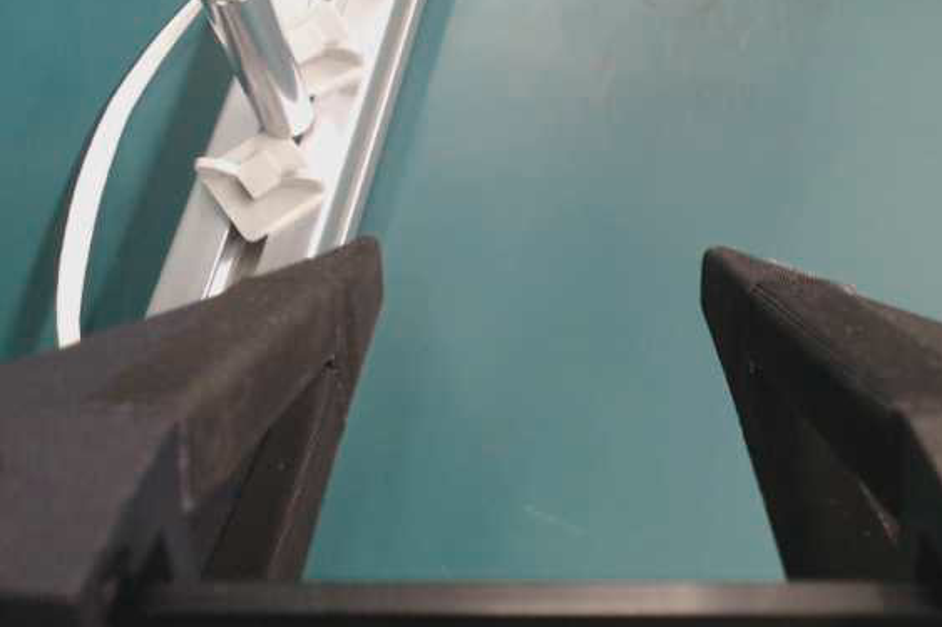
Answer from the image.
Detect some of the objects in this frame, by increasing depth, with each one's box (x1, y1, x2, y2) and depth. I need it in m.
- white plastic clip: [194, 134, 325, 241], 0.220 m
- white plastic clip: [286, 2, 363, 95], 0.232 m

